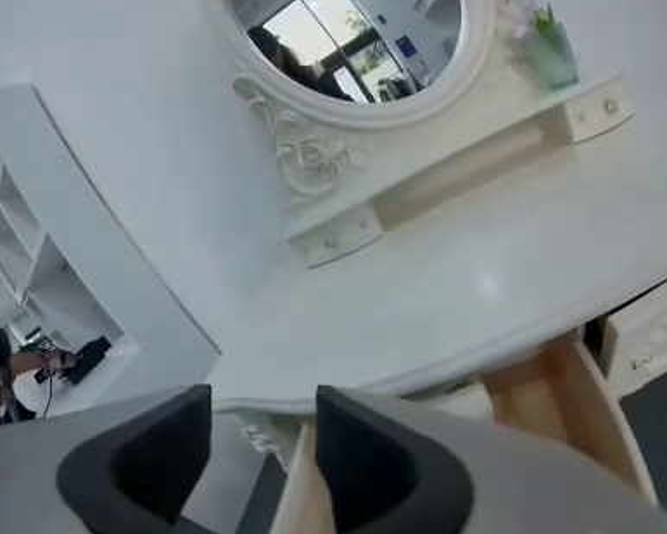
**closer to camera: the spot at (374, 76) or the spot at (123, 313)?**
the spot at (374, 76)

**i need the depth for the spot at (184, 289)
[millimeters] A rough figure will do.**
856 millimeters

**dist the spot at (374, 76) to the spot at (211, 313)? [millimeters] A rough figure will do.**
893 millimeters

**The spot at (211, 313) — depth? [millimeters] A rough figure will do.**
898 millimeters

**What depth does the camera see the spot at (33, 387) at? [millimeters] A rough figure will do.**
763 millimeters

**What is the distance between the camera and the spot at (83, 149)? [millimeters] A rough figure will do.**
591 millimeters

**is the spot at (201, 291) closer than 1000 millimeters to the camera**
yes

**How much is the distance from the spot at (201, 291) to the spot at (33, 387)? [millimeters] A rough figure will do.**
1286 millimeters

